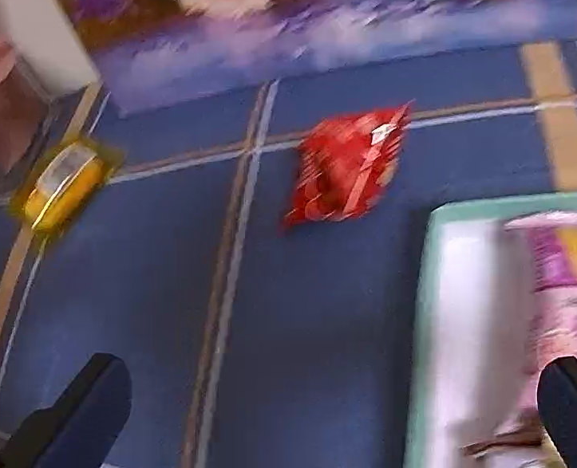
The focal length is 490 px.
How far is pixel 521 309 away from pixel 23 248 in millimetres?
396

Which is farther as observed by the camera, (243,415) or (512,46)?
(512,46)

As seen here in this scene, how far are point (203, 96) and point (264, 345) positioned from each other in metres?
0.233

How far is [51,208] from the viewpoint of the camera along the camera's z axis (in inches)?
14.18

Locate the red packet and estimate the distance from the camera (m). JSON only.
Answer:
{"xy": [346, 171], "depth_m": 0.241}

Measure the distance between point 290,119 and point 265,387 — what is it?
190 millimetres

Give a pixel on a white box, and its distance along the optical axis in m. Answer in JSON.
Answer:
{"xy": [430, 290], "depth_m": 0.214}

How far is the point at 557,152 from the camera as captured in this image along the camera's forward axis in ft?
0.817

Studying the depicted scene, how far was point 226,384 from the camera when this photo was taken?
25.7 cm

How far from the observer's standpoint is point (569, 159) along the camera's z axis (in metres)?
0.244

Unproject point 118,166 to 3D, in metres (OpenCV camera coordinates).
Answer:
(-0.145, -0.056, 0.396)

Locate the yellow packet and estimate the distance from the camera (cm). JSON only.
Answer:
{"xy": [67, 182], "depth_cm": 36.1}

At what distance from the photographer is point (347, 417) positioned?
22.3 cm

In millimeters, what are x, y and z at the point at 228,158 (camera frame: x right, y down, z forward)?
(-43, -54, 348)

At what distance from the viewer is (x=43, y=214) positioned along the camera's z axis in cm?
35.9

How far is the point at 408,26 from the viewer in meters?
0.314

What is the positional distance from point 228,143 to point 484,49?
0.655 ft

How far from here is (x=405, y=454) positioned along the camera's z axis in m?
0.203

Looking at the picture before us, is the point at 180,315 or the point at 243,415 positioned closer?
the point at 243,415

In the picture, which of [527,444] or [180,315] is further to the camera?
[180,315]
